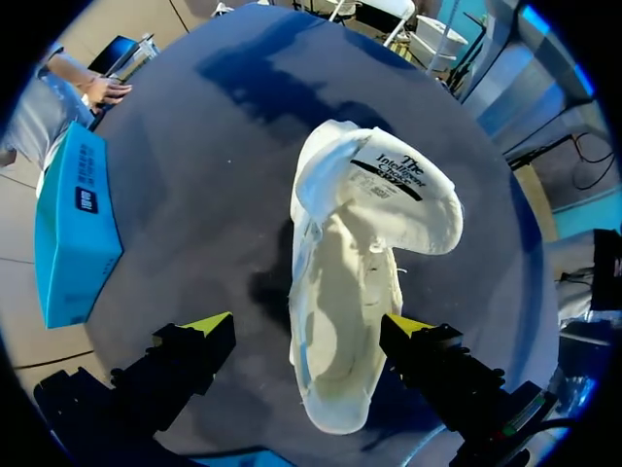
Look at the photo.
Q1. Find the distance between pixel (428, 88) and pixel (427, 149).
A. 15 cm
B. 9 cm
C. 26 cm
D. 43 cm
A1. A

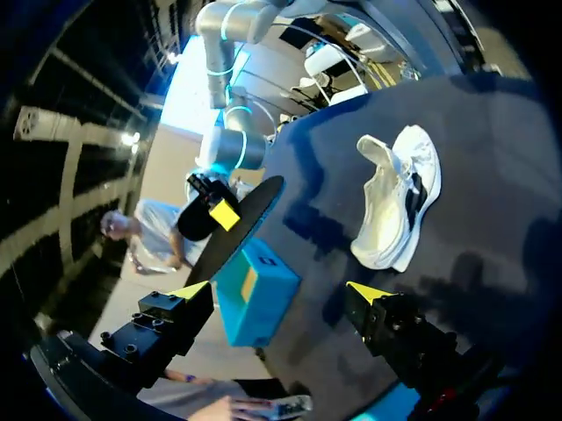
Q2. Find the distance between pixel (360, 209) and pixel (273, 237).
A. 42 cm
B. 25 cm
A2. A

